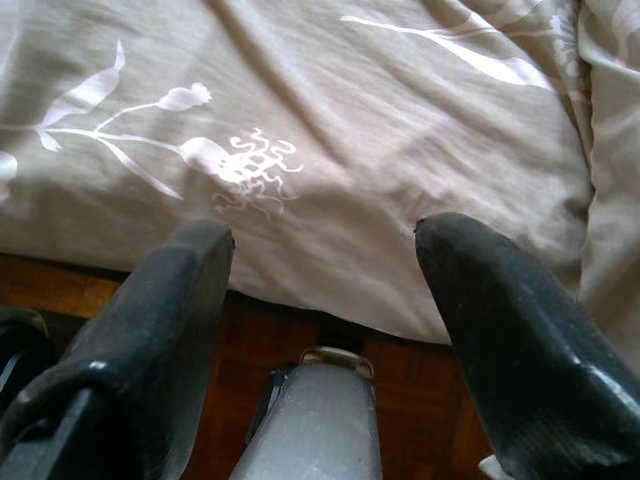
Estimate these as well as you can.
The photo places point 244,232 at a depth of 262 mm.
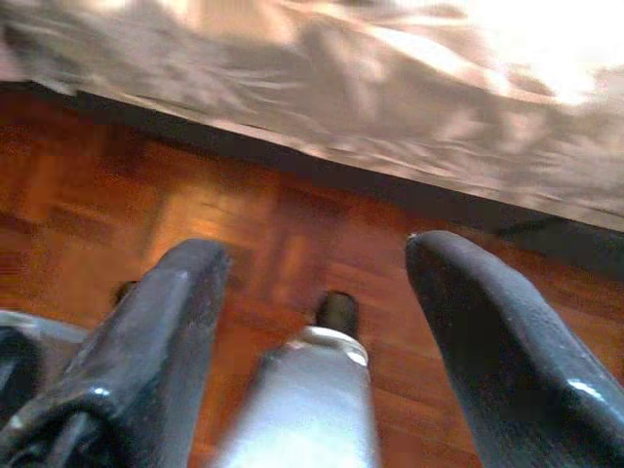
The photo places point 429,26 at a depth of 287 mm.
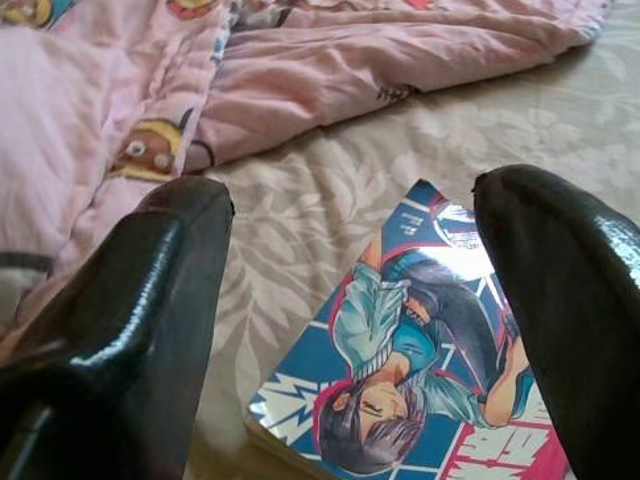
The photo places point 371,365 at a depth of 282 mm.
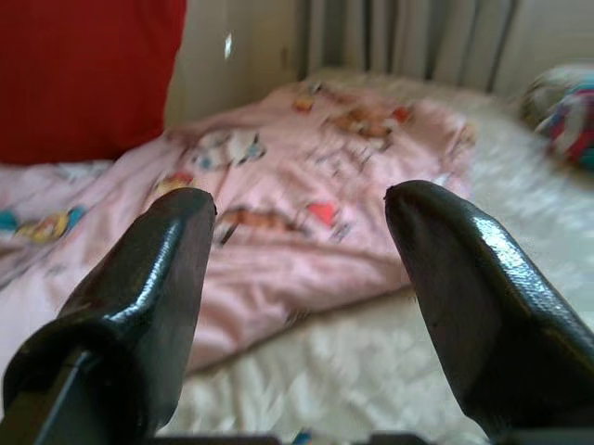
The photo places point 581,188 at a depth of 795 mm.
